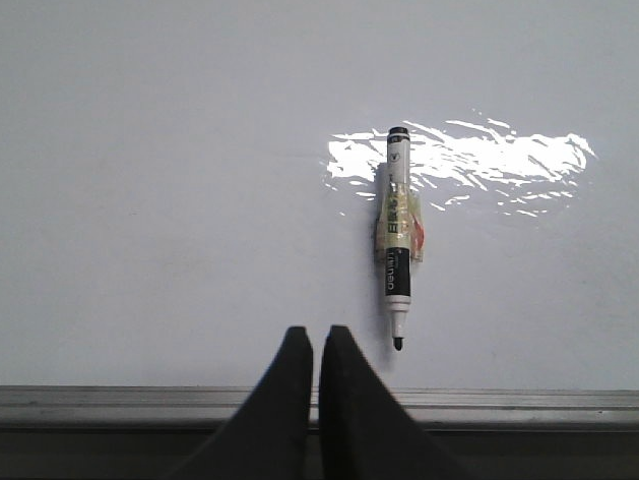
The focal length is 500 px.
From the lens, the black-and-white marker near (397, 235) is about 29.6 centimetres away.
Along the camera's viewing axis, pixel (56, 454) is 27.4 centimetres out.
Between pixel (149, 139) and pixel (120, 431), the lens is nearest to pixel (120, 431).
Given pixel (327, 132) and pixel (528, 440), the farther one from the lens is pixel (327, 132).
